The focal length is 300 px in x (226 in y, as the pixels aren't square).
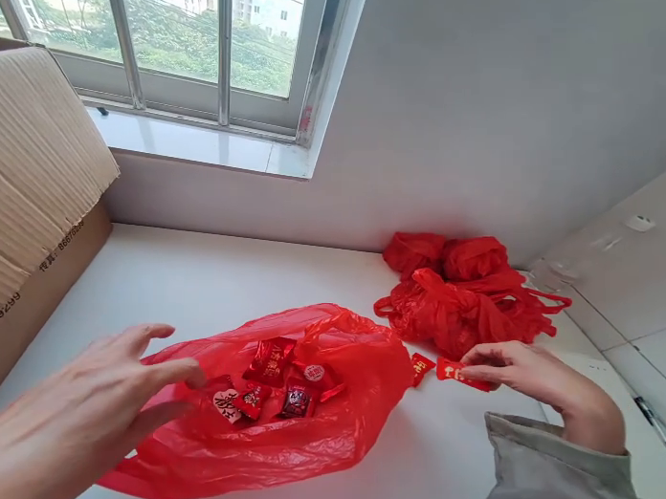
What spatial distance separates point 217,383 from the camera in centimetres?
30.2

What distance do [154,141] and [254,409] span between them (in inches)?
22.53

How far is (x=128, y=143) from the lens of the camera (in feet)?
1.75

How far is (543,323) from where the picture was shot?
45.0 cm

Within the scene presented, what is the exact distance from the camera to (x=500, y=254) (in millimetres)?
506

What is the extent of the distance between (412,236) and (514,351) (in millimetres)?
289

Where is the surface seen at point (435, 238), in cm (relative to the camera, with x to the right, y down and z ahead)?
(17.8, -2.3, 53.4)

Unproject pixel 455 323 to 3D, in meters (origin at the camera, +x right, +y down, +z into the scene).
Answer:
(0.161, 0.131, 0.393)

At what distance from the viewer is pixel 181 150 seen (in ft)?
1.80

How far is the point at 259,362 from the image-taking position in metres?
0.33

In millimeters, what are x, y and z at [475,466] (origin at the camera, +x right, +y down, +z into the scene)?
(171, 346, 344)

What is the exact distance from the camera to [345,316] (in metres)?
0.24

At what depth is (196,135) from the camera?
0.52m

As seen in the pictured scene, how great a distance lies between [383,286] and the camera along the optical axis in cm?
55.6
